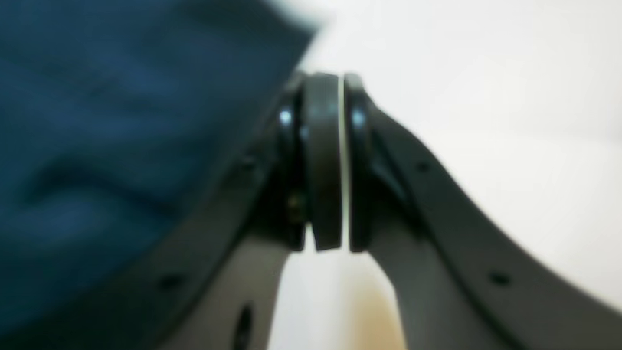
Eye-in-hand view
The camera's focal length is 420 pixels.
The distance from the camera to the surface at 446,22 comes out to 196 mm.
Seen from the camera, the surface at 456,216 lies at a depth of 70 mm.
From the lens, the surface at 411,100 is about 190 mm away.
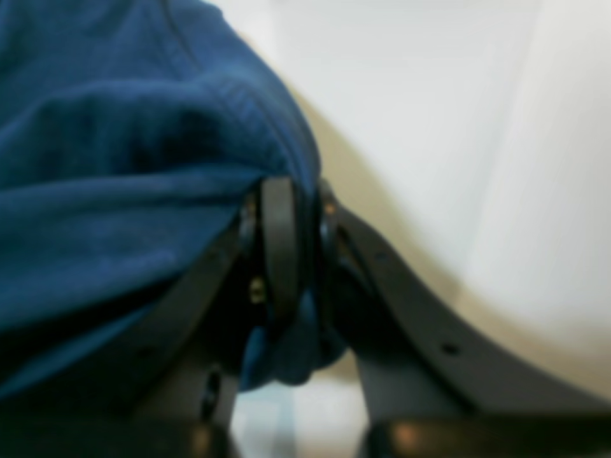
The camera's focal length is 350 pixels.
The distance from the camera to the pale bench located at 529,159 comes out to 174 mm.
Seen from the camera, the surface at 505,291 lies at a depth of 171 mm.
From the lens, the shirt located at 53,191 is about 128 mm away.
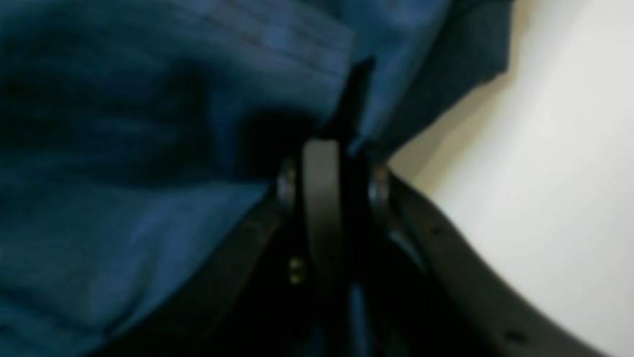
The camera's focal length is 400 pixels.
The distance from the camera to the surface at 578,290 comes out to 105 mm.
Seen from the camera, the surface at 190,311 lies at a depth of 63 mm.
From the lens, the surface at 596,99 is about 112 mm away.
